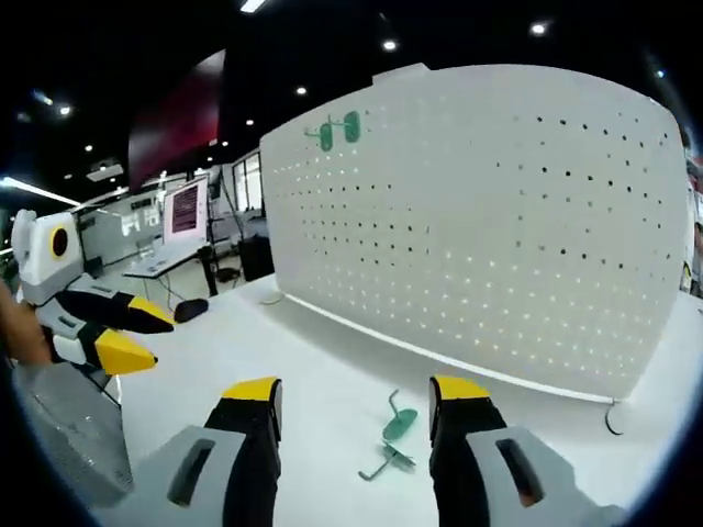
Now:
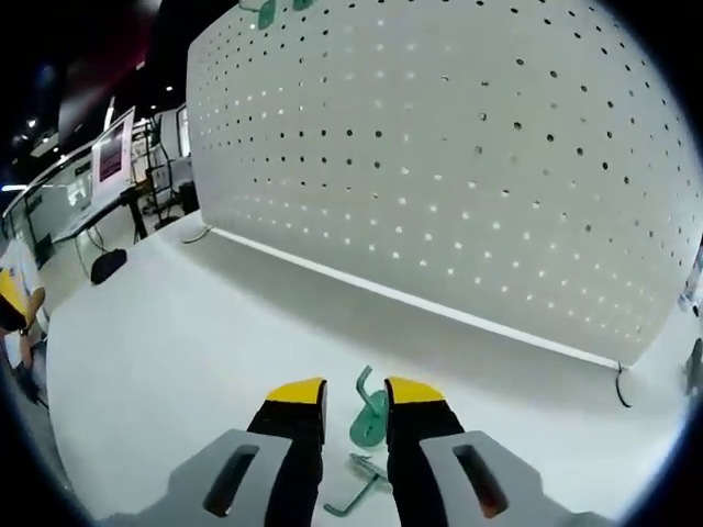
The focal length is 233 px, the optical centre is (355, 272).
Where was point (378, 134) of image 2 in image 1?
[417, 245]
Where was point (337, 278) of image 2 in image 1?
[389, 342]
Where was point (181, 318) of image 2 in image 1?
[268, 363]
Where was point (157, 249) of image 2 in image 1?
[237, 306]
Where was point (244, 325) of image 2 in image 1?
[320, 371]
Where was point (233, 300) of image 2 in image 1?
[310, 353]
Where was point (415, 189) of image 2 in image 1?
[442, 282]
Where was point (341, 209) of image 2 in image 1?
[393, 294]
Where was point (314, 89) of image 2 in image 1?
[372, 206]
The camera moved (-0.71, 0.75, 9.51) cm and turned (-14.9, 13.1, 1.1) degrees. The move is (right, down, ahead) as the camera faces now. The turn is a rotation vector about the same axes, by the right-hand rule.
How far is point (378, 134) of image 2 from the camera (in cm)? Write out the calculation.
Match in image 1: (417, 245)
Lens distortion: too large to triangulate
Depth ≈ 15.6 cm
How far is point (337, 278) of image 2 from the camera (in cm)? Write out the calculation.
Match in image 1: (389, 342)
Lens distortion: small
Without the rotation = (389, 342) rotated by (14.9, -13.1, -1.1) degrees = (336, 279)
Disparity in x = 336 - 337 = -1 px, too small to triangulate
Depth ≈ 25.7 cm
